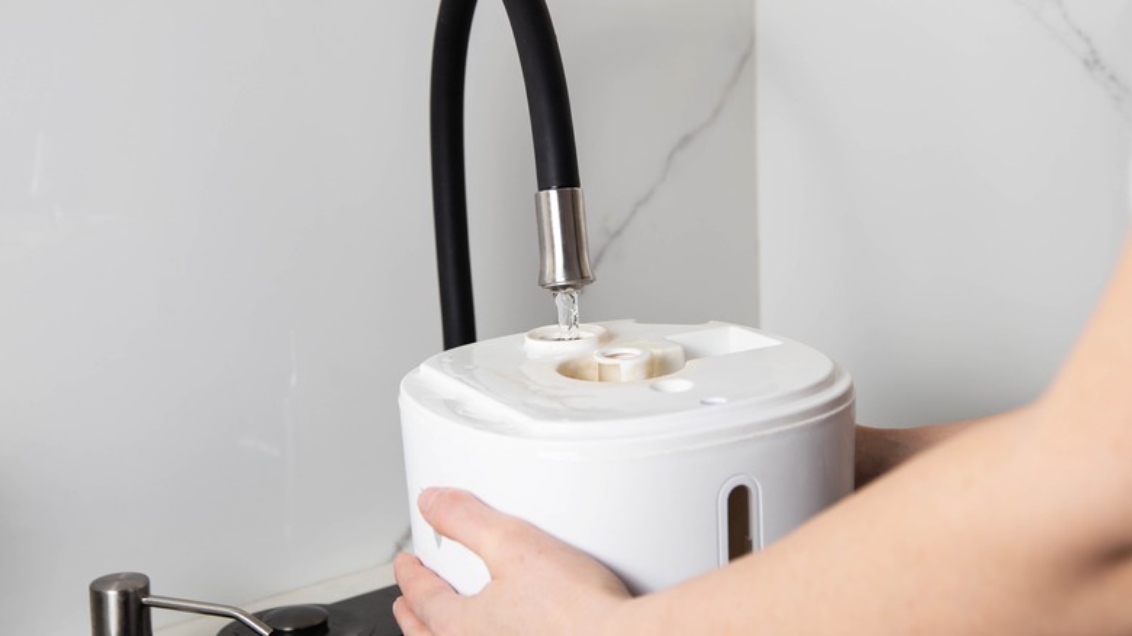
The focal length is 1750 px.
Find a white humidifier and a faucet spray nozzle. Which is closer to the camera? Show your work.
White humidifier: pixel (632, 443), depth ≈ 76.3 cm
Faucet spray nozzle: pixel (562, 240), depth ≈ 91.5 cm
Depths: 76.3 < 91.5
Closer: white humidifier
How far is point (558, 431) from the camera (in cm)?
77.2
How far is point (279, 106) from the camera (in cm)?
108.0
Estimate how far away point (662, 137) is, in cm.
127.2
